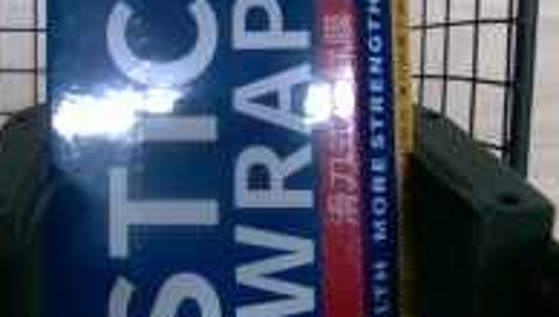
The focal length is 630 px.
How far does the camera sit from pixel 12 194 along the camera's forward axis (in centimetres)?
7.0

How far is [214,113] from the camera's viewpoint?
7.8 cm

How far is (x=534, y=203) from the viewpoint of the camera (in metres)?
0.08

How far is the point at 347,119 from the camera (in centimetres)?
8.1

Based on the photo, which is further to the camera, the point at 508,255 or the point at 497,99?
the point at 497,99

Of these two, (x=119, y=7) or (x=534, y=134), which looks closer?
(x=119, y=7)

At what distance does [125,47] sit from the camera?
7.6 cm

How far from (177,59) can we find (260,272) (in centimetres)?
2.9

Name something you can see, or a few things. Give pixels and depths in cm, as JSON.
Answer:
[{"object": "blue plastic wrap box", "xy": [220, 119], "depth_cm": 7.9}]

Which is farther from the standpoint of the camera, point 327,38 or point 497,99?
point 497,99

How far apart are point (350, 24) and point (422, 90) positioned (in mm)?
139

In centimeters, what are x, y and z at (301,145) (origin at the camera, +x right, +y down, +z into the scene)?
(0.2, -0.2, 8.0)

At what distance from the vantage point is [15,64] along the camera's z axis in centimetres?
18.2

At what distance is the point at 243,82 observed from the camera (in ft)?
0.26

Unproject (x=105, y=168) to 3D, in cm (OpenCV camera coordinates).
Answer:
(-2.2, 0.1, 7.7)

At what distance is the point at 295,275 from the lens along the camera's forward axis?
8.1cm

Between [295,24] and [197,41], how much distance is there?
13 mm

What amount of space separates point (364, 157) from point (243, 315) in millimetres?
25
